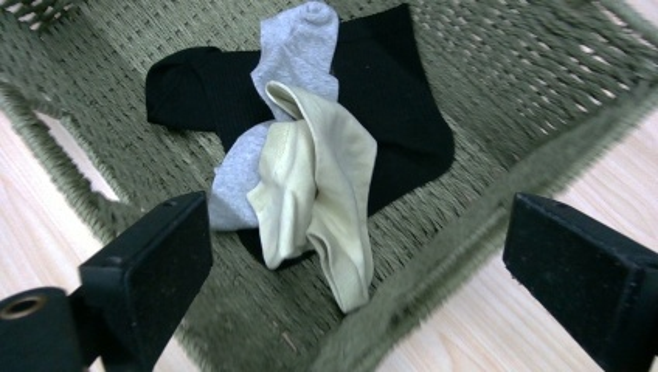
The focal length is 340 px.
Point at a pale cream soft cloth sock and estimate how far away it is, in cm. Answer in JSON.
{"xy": [337, 163], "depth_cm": 22.8}
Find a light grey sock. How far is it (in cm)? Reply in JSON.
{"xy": [300, 31], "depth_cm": 26.9}
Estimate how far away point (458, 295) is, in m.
0.258
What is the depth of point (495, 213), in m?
0.183
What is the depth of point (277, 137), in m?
0.223
